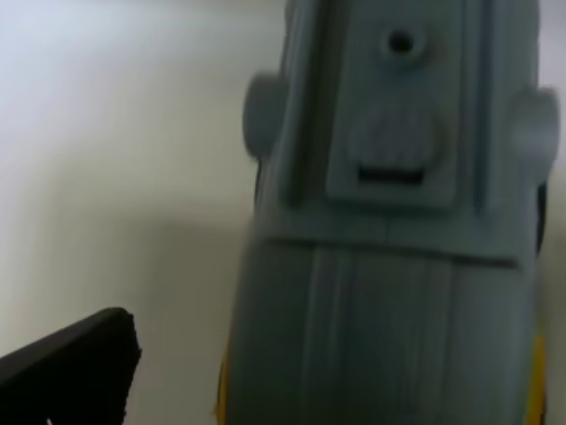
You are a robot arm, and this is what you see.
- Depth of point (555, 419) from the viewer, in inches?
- 4.4 in
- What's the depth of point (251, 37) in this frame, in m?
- 0.154 m
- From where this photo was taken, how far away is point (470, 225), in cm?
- 7.1 cm
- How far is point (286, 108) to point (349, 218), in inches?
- 0.8 in
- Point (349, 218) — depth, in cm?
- 7.6 cm
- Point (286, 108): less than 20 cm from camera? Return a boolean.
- true
